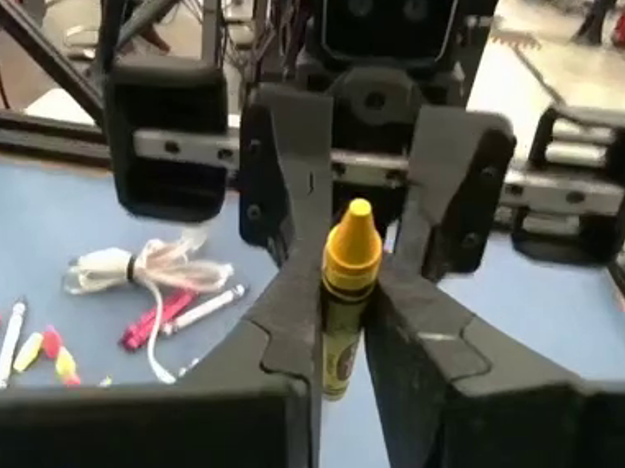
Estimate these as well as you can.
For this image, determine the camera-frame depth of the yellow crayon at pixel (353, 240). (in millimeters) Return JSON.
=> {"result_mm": 86}
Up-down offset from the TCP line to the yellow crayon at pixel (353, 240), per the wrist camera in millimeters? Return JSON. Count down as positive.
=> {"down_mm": -18}
